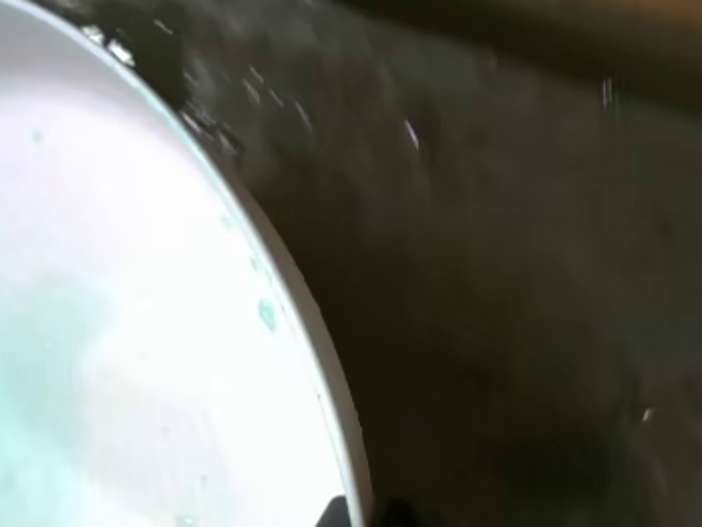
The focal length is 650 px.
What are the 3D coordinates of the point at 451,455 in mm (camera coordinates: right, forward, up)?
(26, 165, -49)

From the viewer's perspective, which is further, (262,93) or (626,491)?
(262,93)

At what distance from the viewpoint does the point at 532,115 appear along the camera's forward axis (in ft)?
0.572

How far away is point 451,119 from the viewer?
17.8cm

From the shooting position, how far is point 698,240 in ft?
0.532

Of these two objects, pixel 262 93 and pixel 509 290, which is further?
pixel 262 93

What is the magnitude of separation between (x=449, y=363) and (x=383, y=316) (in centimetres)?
2.1

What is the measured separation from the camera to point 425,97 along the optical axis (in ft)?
0.592

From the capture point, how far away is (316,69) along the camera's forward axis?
0.187 m

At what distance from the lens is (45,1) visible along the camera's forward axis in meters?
0.208

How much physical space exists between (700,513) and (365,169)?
0.122 meters

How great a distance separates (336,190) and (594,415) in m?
0.090

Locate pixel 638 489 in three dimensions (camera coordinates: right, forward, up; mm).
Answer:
(71, 156, -56)

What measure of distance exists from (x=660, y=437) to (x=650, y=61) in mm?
96

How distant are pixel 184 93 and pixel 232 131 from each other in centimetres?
2.0

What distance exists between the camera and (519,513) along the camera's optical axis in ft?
0.525

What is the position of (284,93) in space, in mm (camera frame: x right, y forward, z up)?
(-19, 188, 48)

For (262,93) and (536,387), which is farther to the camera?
(262,93)

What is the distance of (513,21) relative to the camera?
178 millimetres

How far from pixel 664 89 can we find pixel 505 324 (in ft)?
0.245

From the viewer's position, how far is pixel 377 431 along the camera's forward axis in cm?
16.9
